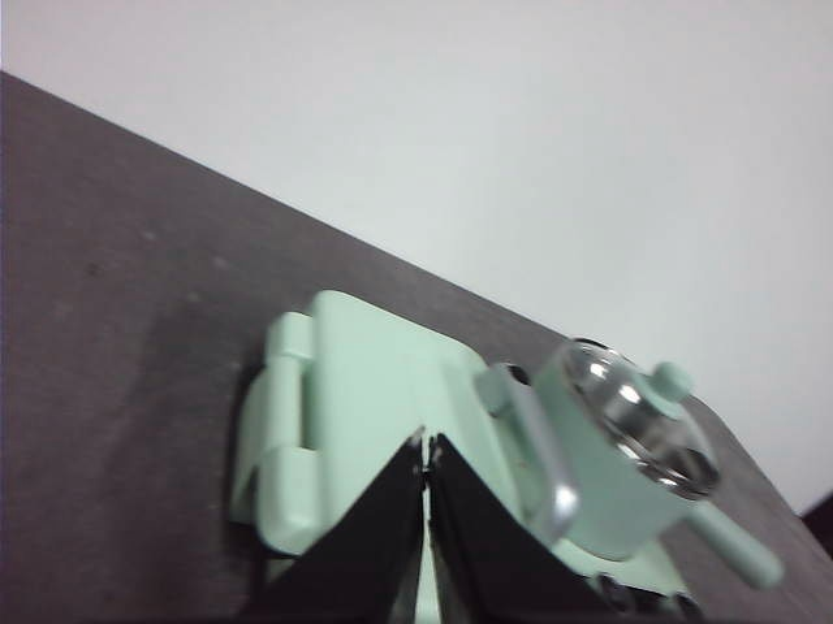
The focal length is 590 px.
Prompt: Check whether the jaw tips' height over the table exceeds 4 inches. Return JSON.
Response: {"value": true}

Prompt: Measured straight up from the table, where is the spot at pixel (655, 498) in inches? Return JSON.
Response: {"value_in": 4.8}

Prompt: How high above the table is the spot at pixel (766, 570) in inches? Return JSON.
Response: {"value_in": 4.4}

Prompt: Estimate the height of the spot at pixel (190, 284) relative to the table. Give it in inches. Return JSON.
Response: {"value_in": 0.0}

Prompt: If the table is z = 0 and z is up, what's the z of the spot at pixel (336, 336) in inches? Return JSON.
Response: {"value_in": 3.5}

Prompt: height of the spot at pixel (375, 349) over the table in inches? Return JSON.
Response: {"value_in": 3.5}

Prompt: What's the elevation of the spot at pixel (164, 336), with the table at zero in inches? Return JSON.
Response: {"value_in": 0.0}

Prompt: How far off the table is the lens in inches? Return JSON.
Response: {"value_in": 11.9}

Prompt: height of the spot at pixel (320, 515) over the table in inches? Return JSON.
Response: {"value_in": 3.1}

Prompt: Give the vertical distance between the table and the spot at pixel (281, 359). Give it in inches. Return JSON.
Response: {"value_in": 2.8}

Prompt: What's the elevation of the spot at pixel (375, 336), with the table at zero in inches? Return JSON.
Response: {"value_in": 3.5}

